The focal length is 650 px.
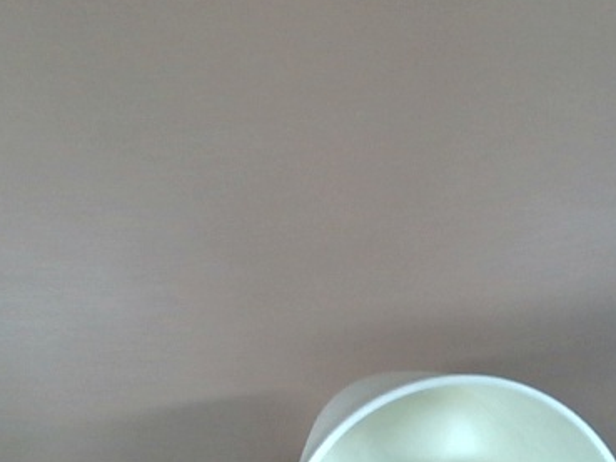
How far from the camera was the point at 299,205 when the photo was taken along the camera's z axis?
0.963ft

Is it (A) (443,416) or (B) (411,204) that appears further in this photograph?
(B) (411,204)

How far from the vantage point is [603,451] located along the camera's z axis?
17.0cm

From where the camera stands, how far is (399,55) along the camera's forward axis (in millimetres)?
305

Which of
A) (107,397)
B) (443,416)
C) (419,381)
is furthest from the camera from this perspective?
(107,397)

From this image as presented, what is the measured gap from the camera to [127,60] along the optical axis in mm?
301

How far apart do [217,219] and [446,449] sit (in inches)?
5.45

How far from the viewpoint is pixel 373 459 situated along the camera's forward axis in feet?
0.762

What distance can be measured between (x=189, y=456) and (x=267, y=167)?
0.132 meters

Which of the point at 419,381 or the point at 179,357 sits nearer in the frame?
the point at 419,381

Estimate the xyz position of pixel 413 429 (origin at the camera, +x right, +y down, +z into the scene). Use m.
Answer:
(0.039, 0.074, 0.234)

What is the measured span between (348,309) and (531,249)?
0.089m

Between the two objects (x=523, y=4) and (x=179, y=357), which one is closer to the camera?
(x=179, y=357)

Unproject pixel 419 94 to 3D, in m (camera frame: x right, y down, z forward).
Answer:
(0.052, -0.063, 0.303)

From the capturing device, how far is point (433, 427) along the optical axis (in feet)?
0.768

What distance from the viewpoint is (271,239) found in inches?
11.45

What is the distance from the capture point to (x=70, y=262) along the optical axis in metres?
0.286

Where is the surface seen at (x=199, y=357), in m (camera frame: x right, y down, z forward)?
(-0.047, 0.056, 0.282)

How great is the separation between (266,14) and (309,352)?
0.156m

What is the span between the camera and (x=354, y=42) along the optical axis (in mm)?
306

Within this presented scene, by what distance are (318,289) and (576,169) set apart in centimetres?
13.3

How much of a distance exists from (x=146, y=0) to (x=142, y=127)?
0.192ft

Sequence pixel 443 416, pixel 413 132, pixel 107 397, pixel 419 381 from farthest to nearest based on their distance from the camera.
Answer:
pixel 413 132
pixel 107 397
pixel 443 416
pixel 419 381
